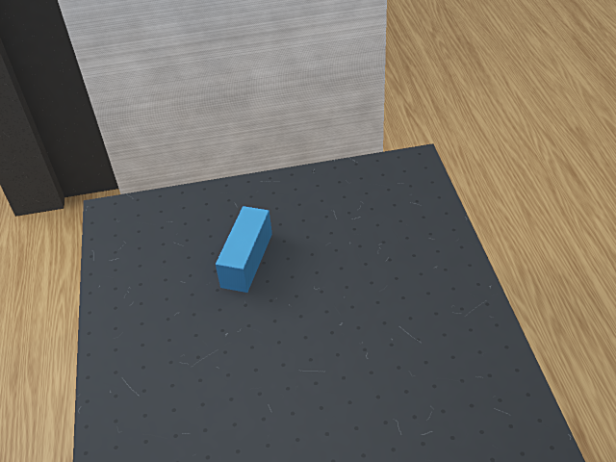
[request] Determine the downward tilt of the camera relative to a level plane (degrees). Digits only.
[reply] 46
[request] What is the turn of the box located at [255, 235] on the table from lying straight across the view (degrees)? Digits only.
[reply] 75
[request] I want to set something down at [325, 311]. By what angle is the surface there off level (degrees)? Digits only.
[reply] 0
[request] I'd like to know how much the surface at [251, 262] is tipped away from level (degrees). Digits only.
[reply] 89
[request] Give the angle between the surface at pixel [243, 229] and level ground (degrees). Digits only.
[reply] 0
